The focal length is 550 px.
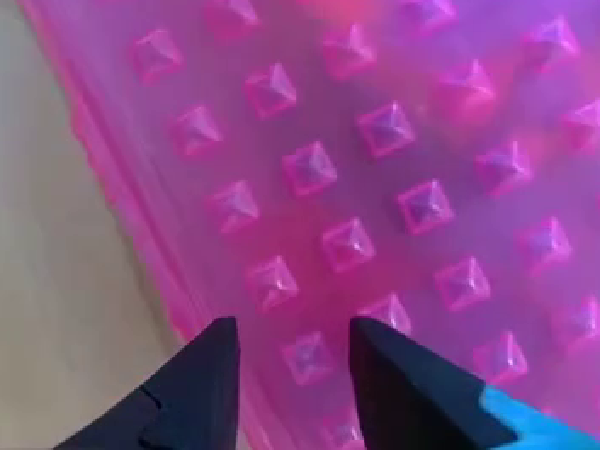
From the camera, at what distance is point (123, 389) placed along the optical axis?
0.558 feet

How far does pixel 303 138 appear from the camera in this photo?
135 millimetres

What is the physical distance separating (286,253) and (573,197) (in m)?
0.07

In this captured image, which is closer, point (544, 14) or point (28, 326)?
point (544, 14)

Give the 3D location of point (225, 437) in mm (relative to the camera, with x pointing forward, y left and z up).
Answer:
(78, 11, -31)

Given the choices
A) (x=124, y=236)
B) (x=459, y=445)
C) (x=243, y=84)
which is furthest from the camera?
(x=124, y=236)

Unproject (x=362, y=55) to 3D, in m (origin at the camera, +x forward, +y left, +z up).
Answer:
(0.134, -0.015, 0.040)

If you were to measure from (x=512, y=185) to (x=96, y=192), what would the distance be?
0.12 metres

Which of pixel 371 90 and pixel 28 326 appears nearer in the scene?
pixel 371 90

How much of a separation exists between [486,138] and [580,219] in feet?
0.10

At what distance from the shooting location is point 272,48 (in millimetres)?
134

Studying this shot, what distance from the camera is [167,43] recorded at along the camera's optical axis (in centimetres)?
13.2

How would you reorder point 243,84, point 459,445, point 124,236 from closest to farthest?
point 459,445, point 243,84, point 124,236

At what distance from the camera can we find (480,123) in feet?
0.45

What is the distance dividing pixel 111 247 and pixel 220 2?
0.08m

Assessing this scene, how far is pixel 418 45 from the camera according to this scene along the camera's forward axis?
13.5cm

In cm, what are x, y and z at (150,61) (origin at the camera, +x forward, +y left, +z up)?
(13.1, 3.6, 4.0)

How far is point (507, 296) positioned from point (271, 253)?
0.06 m

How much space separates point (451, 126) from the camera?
136 mm

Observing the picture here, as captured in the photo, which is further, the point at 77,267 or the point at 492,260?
the point at 77,267

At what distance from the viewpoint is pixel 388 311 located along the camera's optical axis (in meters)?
0.14

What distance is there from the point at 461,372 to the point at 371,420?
21 millimetres

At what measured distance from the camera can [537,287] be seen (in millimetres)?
139
